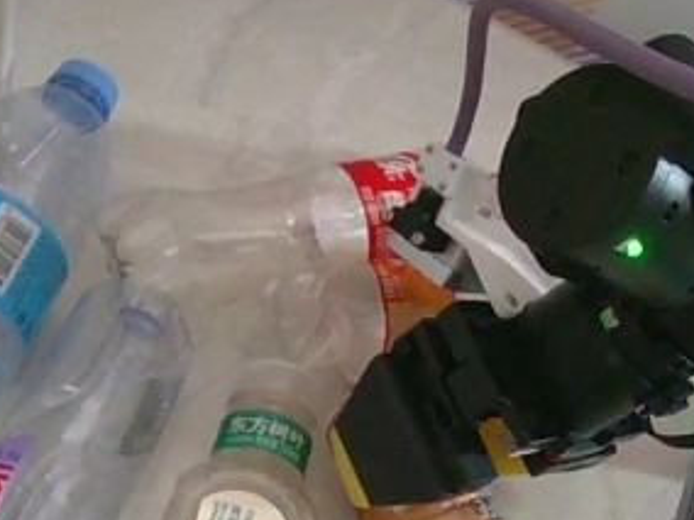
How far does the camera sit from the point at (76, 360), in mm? 405 mm
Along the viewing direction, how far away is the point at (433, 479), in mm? 344 mm
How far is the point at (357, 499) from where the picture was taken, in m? 0.371 m
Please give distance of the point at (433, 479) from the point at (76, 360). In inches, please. 6.2 in
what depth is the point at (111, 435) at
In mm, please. 387 mm
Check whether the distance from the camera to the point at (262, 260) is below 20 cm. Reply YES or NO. NO
